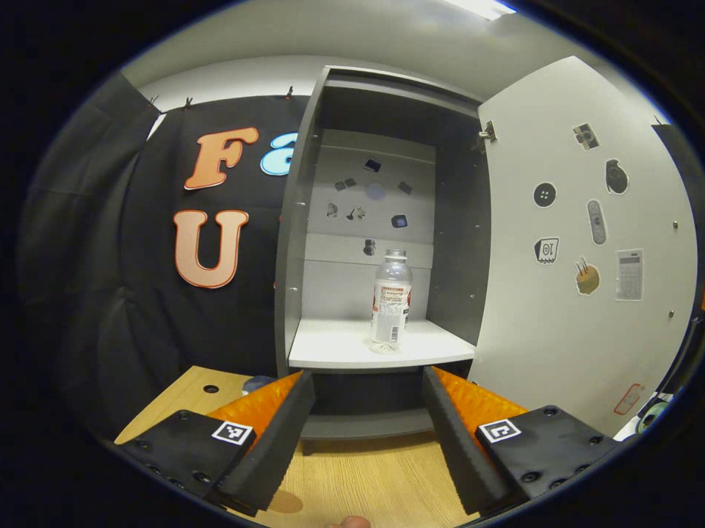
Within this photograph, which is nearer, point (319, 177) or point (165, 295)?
point (319, 177)

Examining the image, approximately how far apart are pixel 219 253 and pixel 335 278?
1.406 ft

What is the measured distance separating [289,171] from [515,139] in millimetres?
381

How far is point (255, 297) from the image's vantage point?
71.9 centimetres

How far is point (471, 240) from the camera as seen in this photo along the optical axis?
0.443 meters

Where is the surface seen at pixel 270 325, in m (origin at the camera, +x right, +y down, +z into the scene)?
(-0.276, 0.234, 0.726)

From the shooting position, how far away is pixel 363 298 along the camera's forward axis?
605mm

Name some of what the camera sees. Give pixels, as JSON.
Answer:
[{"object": "cabinet door", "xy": [580, 243]}, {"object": "grey cabinet", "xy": [294, 219]}, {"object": "clear plastic bottle", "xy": [390, 300]}, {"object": "wooden table", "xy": [367, 477]}]

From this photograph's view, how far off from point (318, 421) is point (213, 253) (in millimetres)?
659

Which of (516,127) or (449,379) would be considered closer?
(449,379)

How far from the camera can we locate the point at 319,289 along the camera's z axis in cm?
59.3

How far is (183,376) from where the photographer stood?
587mm

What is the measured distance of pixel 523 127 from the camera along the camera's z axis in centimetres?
24.9

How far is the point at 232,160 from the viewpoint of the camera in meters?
0.719

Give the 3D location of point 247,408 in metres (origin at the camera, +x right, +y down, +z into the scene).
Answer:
(-0.054, 0.081, 0.087)

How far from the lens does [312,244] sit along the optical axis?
585 mm

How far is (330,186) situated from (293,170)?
1.024 ft

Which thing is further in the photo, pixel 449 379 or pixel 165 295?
pixel 165 295
